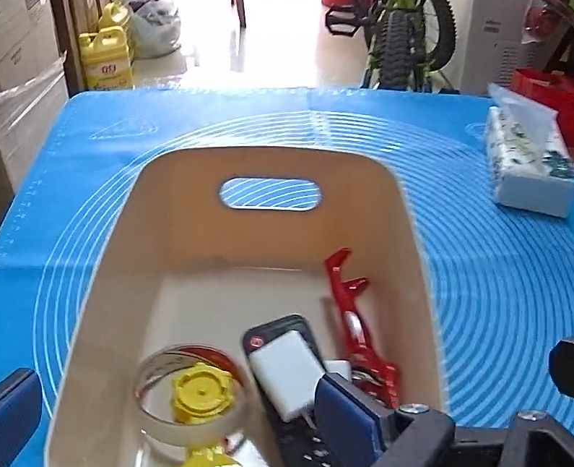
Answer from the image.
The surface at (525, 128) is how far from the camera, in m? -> About 0.531 m.
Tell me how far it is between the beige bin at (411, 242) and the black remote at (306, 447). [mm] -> About 149 mm.
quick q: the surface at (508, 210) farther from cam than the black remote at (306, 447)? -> Yes.
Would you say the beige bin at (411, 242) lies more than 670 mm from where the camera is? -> No.
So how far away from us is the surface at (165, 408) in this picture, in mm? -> About 364 mm.
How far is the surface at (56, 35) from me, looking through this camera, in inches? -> About 48.0 in.
